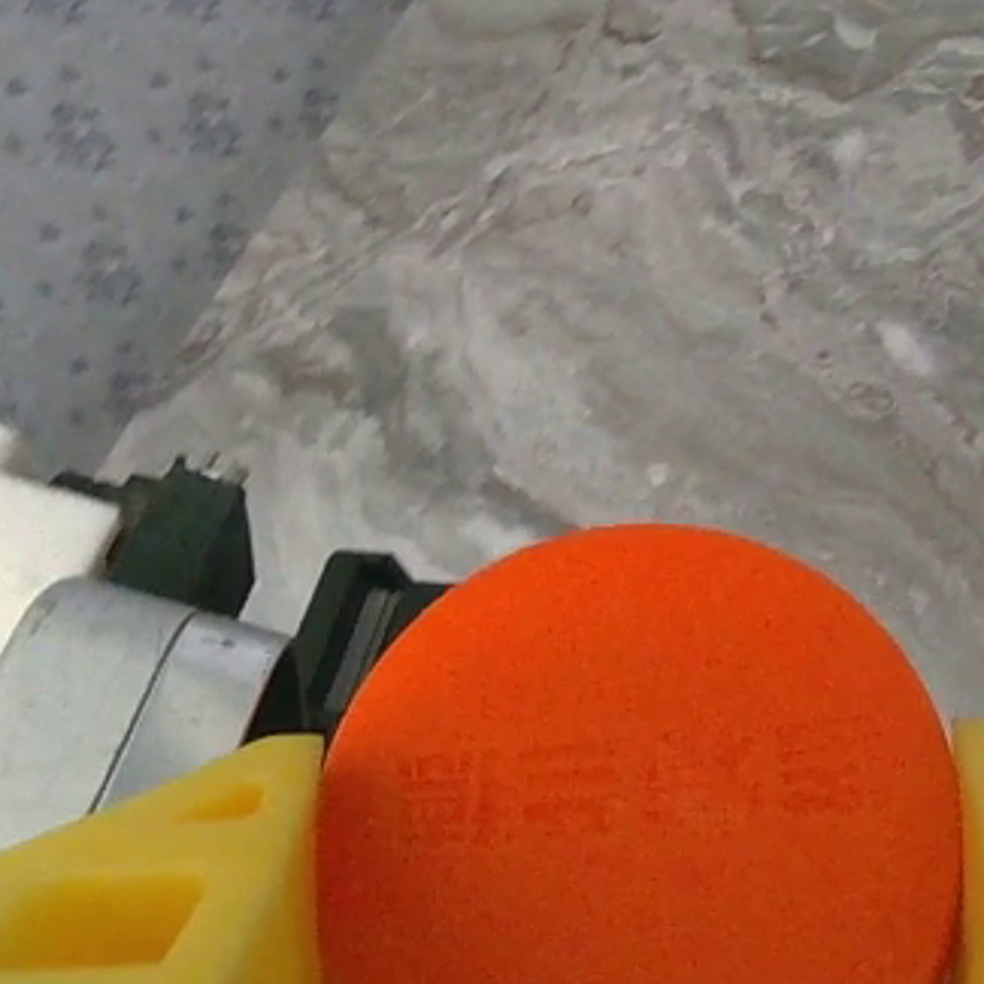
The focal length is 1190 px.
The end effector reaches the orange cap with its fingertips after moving 0 cm right, 1 cm up and 1 cm back.
